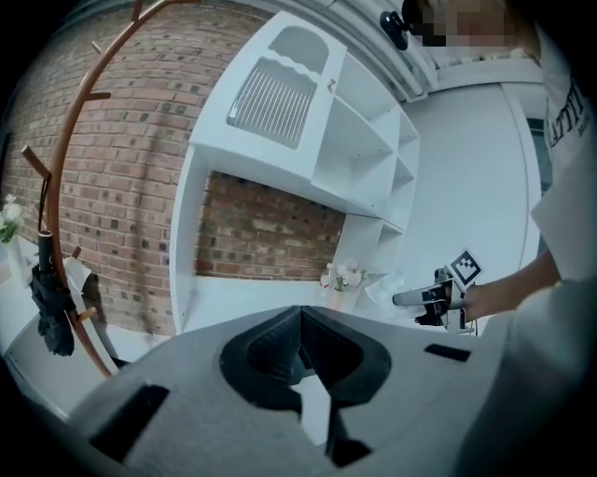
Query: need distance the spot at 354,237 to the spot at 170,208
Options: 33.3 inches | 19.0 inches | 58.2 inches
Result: 33.3 inches
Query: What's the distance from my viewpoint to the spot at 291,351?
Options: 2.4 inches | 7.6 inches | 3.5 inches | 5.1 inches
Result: 3.5 inches
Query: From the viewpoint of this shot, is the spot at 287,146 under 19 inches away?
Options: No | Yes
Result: Yes
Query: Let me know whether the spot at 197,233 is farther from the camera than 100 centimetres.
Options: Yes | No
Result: No
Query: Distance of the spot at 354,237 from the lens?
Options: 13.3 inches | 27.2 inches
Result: 27.2 inches
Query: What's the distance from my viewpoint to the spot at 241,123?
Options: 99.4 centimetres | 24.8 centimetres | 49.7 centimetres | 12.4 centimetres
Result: 24.8 centimetres
